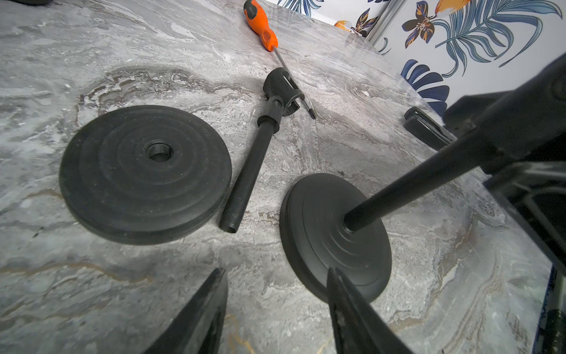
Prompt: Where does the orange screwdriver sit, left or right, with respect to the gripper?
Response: left

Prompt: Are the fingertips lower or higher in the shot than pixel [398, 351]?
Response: higher

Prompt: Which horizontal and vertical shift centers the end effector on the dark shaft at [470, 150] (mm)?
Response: right by 92; up by 52

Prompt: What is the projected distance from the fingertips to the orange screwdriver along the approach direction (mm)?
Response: 348

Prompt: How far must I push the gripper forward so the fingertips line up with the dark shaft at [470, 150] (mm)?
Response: 25

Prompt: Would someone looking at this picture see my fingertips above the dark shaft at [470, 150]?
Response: no

